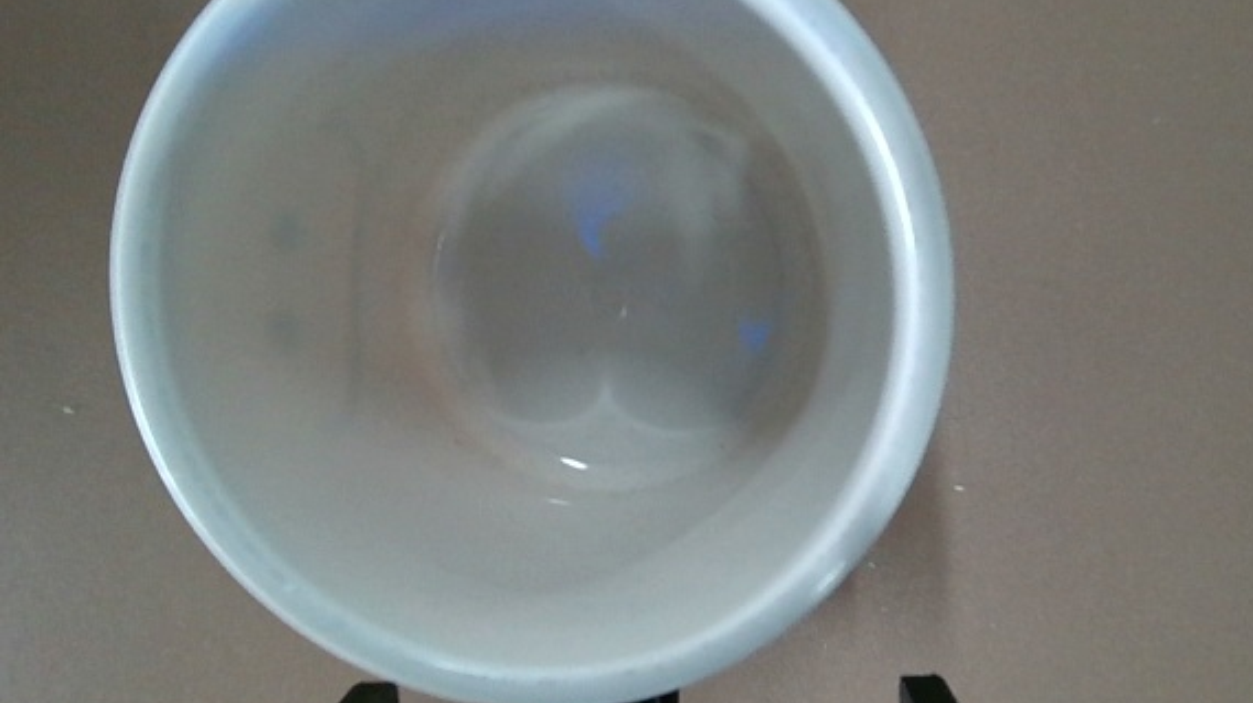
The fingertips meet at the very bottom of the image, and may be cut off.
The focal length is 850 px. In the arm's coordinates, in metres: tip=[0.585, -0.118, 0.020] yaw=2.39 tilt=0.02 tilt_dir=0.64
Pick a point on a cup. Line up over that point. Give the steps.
Cup: at (535, 266)
Going straight down, the gripper lands at: (652, 690)
Error right in the image ≈ -0.025 m
Error up in the image ≈ 0.081 m
Image right, in the arm's axes = (cos(yaw), sin(yaw)) = (cos(2.39), sin(2.39)) = (-0.731, 0.683)
Image up, in the arm's axes = (-sin(yaw), cos(yaw)) = (-0.683, -0.731)
Move = error right × image right + error up × image up = -0.025 × (-0.731, 0.683) + 0.081 × (-0.683, -0.731) = (-0.037, -0.076) m
Goal = tip + move = (0.585, -0.118) + (-0.037, -0.076) = (0.548, -0.194) m
Length of the move = √((-0.037)² + (-0.076)²) = 0.085 m
Lined up before moving (within 0.02 m)? 0.085 ≥ 0.02, so no
